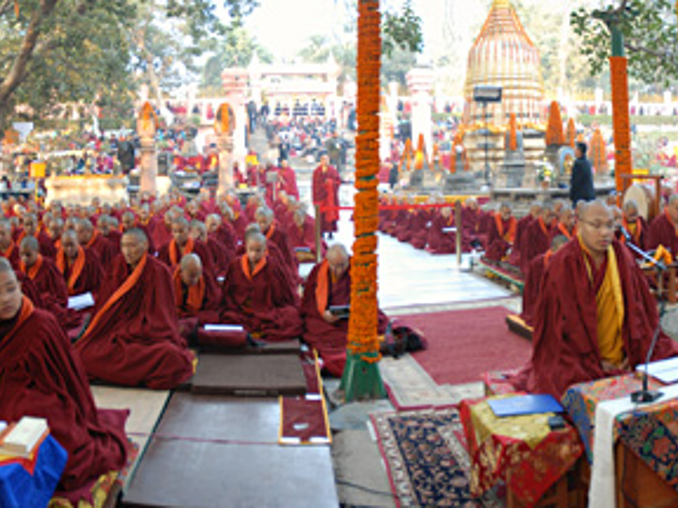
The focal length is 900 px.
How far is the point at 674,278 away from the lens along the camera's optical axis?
31.7 feet

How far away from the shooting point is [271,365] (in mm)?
7129

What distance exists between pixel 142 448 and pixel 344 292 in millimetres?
3602

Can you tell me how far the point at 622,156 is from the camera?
10.6 m

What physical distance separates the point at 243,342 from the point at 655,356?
341cm

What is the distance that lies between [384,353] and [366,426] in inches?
85.3

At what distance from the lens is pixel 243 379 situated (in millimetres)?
6635

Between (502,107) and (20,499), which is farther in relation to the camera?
(502,107)

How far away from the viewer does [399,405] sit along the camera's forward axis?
6.64 metres

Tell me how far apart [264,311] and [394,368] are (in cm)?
139

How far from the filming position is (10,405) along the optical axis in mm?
4244

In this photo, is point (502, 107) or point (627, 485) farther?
point (502, 107)

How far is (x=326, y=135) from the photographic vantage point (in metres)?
47.4

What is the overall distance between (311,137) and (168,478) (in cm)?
4299

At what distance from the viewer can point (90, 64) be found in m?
22.6

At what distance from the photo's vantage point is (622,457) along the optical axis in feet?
13.8

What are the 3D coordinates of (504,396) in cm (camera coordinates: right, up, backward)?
(95, -82, -537)

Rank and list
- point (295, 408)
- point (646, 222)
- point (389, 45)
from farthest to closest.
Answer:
point (646, 222)
point (389, 45)
point (295, 408)

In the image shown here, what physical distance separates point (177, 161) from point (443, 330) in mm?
23815

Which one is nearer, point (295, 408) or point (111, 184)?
point (295, 408)

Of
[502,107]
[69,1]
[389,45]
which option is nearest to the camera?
[389,45]

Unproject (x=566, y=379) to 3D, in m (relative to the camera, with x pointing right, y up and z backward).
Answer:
(1.28, -0.72, -5.35)

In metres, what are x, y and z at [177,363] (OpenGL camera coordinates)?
(-1.21, -0.82, -6.67)
